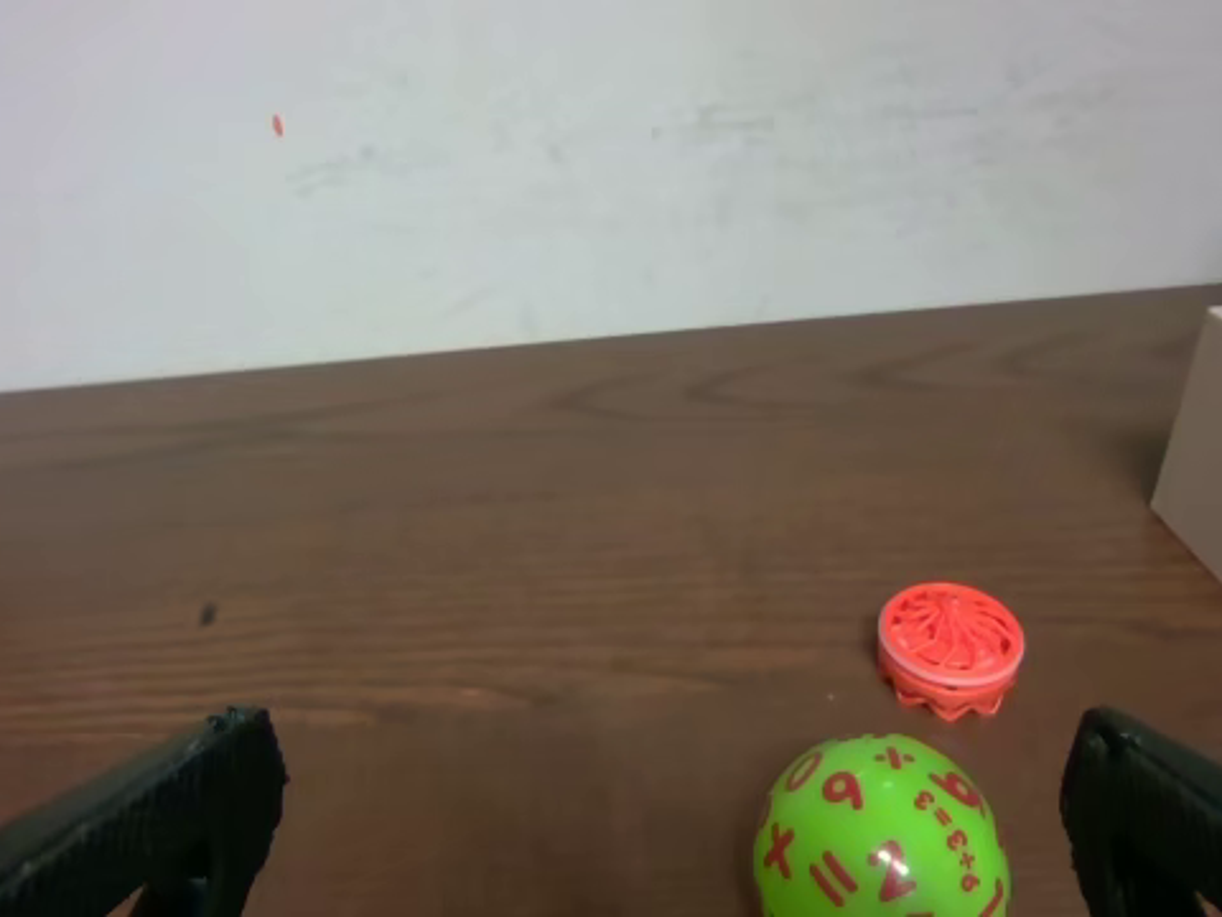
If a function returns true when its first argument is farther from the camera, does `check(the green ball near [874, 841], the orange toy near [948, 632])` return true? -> no
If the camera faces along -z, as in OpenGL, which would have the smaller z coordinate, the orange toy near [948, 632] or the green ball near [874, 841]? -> the orange toy
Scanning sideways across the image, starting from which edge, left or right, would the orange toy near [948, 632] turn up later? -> left
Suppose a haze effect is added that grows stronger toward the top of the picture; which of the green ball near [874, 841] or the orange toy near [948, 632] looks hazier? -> the orange toy
